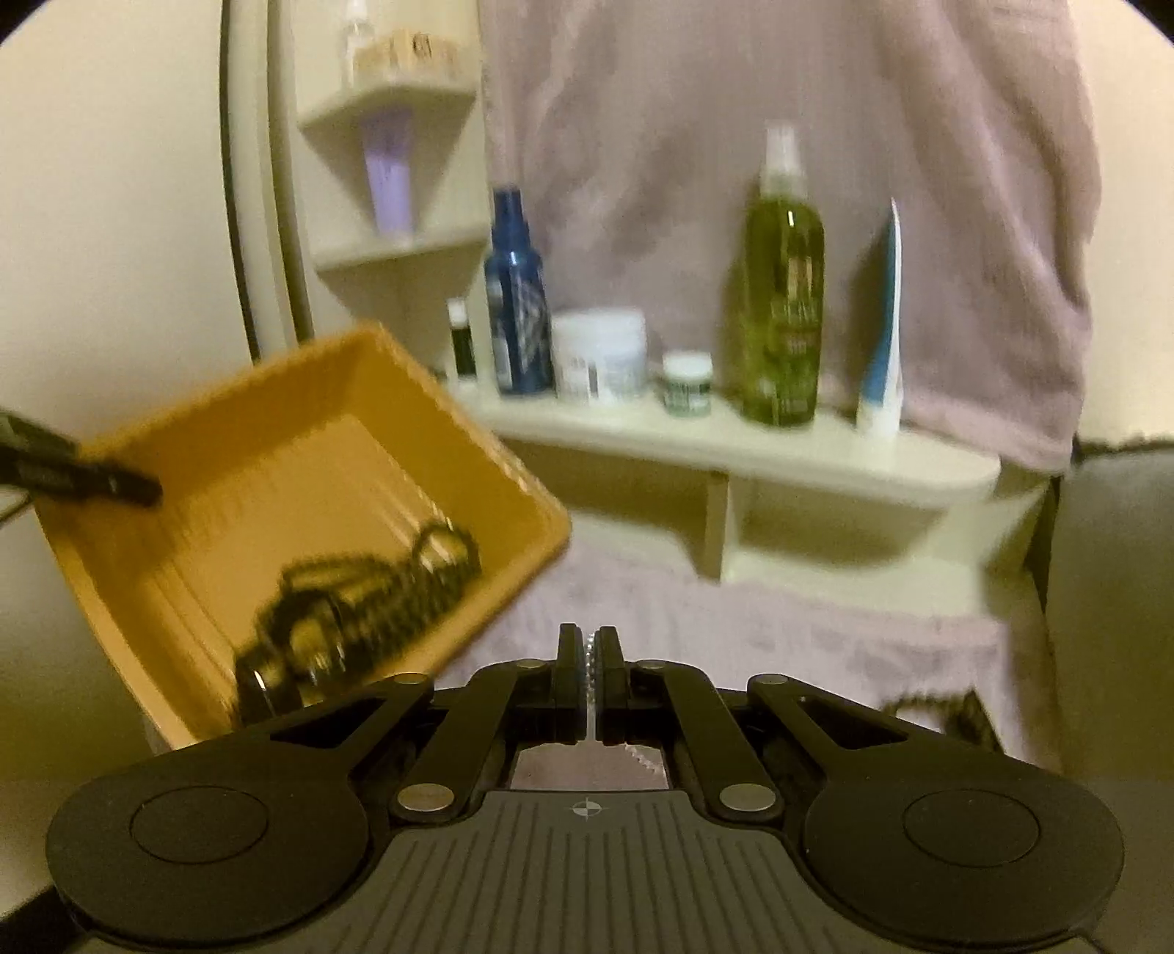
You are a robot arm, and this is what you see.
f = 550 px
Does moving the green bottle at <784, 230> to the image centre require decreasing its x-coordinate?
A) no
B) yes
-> B
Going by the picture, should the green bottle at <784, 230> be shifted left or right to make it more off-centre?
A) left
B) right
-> B
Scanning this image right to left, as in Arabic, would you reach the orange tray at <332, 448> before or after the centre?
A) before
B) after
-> B
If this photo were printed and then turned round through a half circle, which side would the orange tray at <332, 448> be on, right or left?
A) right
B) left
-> A
